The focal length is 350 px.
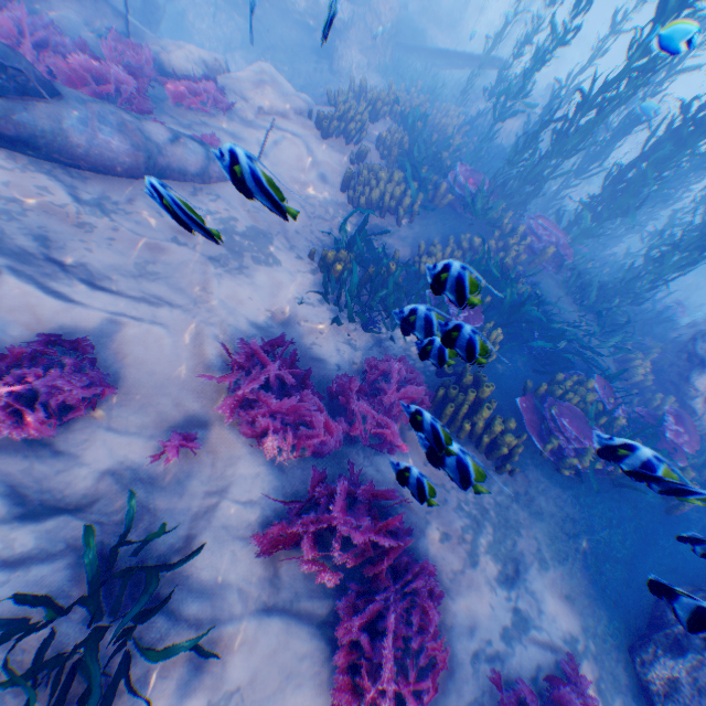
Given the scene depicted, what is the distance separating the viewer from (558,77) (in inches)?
1785

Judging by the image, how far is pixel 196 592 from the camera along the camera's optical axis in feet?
11.5

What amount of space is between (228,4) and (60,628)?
21.8 m

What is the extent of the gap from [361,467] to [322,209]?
6033 mm

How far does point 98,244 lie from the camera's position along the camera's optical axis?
203 inches

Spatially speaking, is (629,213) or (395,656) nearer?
(395,656)

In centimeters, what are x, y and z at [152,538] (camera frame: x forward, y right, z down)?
(359, -204, 189)

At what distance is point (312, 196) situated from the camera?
26.7 feet

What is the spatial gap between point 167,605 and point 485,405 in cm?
458

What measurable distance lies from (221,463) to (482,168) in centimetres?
1214

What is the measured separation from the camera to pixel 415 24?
17.0 metres

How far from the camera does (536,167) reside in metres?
8.45

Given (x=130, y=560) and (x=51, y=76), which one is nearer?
(x=130, y=560)

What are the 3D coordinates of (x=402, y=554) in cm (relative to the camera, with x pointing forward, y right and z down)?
(399, 55, 228)

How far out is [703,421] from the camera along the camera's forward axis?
7.40m

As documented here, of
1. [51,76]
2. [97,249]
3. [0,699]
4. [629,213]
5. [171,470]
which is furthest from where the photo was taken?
[629,213]

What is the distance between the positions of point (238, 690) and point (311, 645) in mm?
702

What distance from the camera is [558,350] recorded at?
775cm

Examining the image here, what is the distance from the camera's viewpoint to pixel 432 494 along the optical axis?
2533 millimetres

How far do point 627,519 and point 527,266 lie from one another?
18.2 feet

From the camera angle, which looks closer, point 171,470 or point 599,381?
point 171,470

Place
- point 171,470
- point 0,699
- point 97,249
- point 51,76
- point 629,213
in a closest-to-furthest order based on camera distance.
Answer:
point 0,699 → point 171,470 → point 97,249 → point 51,76 → point 629,213

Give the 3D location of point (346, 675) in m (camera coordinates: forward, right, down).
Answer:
(3.22, -0.06, 2.94)
